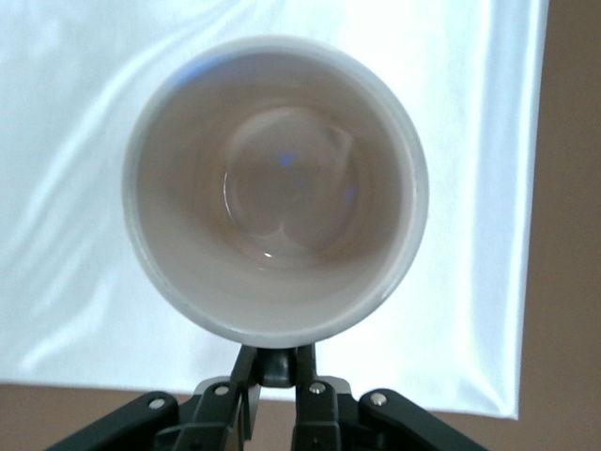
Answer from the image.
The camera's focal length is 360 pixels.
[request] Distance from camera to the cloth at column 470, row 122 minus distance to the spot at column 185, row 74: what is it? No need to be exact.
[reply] 16 centimetres.
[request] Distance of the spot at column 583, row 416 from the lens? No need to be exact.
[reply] 28 centimetres.
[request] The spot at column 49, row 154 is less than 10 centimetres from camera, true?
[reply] No.
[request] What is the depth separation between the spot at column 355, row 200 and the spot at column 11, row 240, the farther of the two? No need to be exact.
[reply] 8 centimetres.
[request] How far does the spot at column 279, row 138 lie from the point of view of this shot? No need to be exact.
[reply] 19 centimetres.
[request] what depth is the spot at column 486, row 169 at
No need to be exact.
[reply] 28 centimetres.
